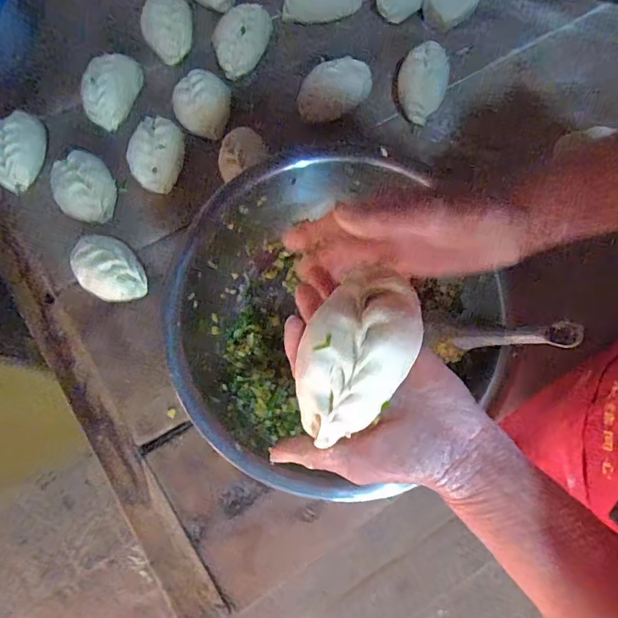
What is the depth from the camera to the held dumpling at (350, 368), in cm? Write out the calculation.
Edges: (409, 281), (303, 430)
Actual span parallel to the image plane ≈ 10.4 cm
Span in pixels = sqrt((409 - 303)^2 + (430 - 281)^2) = 183 px
Focal length ≈ 460 px
Distance from the camera = focal length * actual span / span in pixels = 460 * 10.4 / 183 = 26.1 cm
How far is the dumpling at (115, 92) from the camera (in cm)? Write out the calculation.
Edges: (127, 56), (93, 123)
Actual span parallel to the image plane ≈ 10.0 cm
Span in pixels = sqrt((127 - 93)^2 + (123 - 56)^2) = 75 px
Distance from the camera = focal length * actual span / span in pixels = 460 * 10.0 / 75 = 61.3 cm
